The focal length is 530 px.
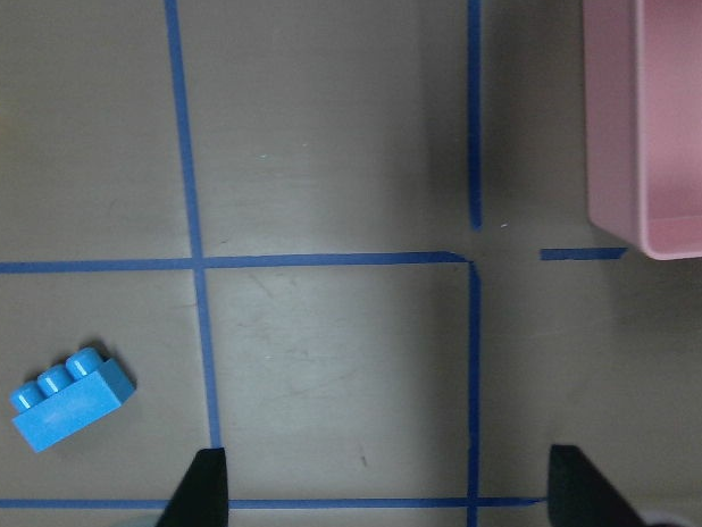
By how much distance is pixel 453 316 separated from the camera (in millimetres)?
466

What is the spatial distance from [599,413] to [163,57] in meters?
0.49

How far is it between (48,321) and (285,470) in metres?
0.26

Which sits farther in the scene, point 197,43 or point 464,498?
point 464,498

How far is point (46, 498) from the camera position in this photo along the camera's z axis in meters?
0.51

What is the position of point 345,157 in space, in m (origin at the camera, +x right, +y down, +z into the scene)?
(-0.004, -0.089, 0.440)

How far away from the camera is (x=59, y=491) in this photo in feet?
1.66

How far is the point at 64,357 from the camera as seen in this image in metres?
0.48

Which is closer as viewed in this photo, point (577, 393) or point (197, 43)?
point (197, 43)

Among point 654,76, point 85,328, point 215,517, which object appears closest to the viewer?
point 215,517

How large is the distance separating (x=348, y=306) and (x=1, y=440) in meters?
0.35

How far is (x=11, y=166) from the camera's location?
1.459 feet

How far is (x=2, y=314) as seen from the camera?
471mm

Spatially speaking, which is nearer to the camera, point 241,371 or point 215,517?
point 215,517

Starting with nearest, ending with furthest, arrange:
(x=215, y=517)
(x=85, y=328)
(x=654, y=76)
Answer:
(x=215, y=517), (x=654, y=76), (x=85, y=328)

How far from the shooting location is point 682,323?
46.4 cm

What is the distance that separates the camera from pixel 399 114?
0.43 m

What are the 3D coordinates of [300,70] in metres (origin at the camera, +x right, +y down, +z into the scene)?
(-0.041, -0.156, 0.427)

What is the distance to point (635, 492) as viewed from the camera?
497mm

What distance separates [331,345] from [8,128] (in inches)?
12.96

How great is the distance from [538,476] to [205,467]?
1.465 ft

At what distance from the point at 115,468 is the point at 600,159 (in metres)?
0.51

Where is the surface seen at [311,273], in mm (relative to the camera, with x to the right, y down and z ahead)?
(-34, 8, 460)
